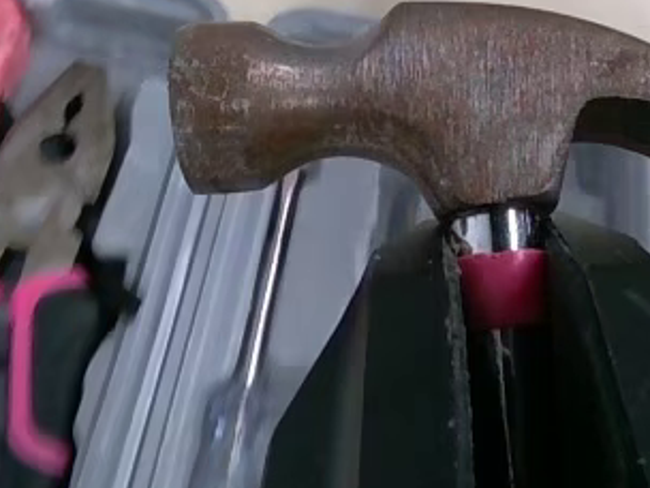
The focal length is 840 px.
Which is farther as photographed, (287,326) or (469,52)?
(287,326)

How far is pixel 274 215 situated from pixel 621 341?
0.15m

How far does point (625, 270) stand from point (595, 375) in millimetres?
14

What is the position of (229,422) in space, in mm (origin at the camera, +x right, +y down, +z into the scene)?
(-21, 40, 198)

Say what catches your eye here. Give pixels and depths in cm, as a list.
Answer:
- hammer (458,105): 9.2 cm

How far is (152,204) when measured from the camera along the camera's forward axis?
214 millimetres

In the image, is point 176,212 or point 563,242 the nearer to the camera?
point 563,242

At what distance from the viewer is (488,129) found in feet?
0.30

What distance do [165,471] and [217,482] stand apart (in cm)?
1.1

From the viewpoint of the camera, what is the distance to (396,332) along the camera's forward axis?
0.07m

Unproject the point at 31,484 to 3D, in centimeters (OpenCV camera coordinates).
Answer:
(-6.0, 4.9, 18.6)

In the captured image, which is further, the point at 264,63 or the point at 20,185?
the point at 20,185

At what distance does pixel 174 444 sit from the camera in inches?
7.61

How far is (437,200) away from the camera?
93 millimetres

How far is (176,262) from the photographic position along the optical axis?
209 mm

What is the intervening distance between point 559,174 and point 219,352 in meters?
0.13

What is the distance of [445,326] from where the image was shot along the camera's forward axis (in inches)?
2.88

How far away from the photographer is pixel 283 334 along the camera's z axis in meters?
0.21
